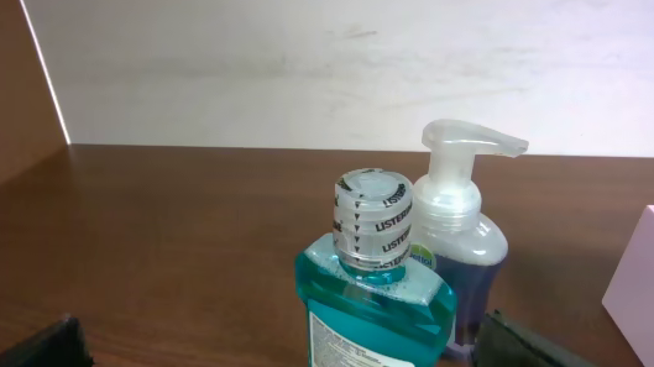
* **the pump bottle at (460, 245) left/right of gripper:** right
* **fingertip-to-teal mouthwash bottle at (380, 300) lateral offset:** right: 4.1 centimeters
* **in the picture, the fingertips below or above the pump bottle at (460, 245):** below
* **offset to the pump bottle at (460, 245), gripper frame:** right: 10.5 centimeters, down: 5.9 centimeters and forward: 13.0 centimeters
